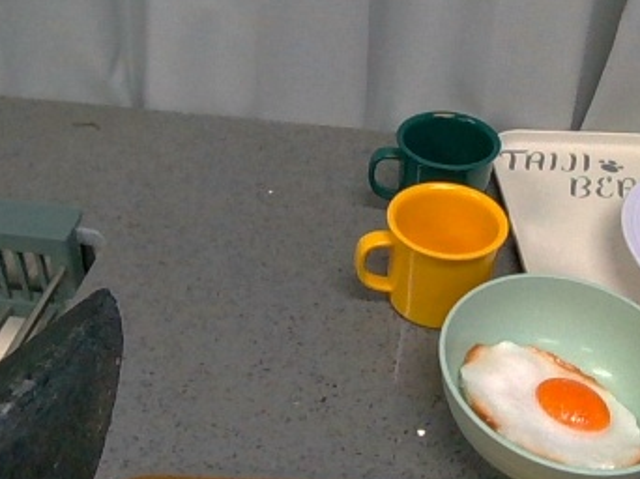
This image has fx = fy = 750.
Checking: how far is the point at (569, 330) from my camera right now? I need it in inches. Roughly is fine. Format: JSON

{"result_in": 17}

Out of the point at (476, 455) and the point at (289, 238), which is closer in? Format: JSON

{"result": "point at (476, 455)"}

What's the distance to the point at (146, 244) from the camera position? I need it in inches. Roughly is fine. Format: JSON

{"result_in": 22}

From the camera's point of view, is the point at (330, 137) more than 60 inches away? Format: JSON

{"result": false}

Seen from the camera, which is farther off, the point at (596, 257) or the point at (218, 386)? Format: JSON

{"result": "point at (596, 257)"}

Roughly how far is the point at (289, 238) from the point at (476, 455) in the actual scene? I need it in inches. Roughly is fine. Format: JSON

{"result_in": 9}

